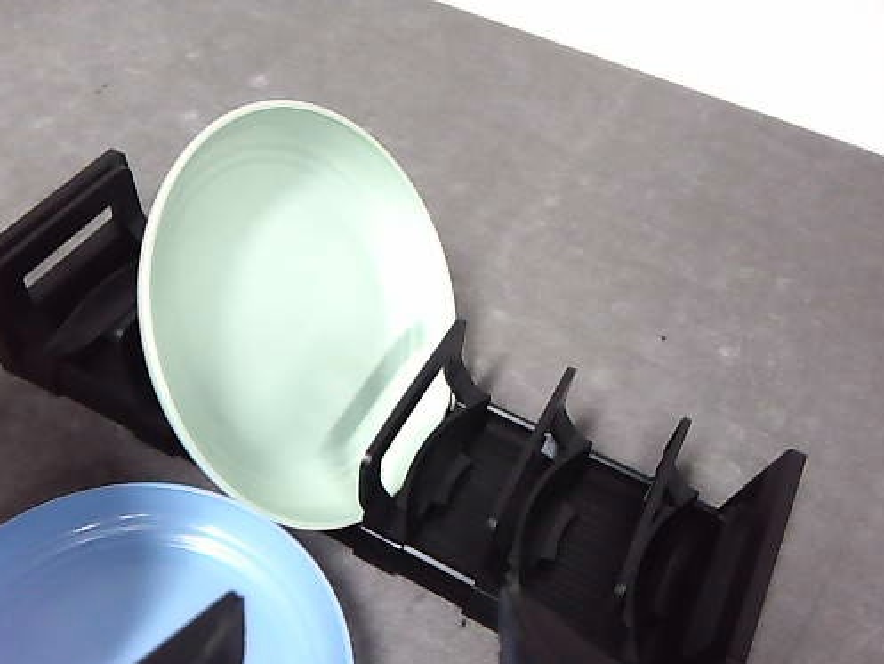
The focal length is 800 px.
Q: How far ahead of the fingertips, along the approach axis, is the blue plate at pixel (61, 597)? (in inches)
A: about 8.7in
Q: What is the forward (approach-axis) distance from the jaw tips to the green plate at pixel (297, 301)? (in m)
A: about 0.297m
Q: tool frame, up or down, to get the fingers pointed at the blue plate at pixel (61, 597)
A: down
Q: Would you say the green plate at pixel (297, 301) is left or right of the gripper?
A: left
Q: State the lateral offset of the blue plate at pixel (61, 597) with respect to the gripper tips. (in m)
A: left: 0.146m
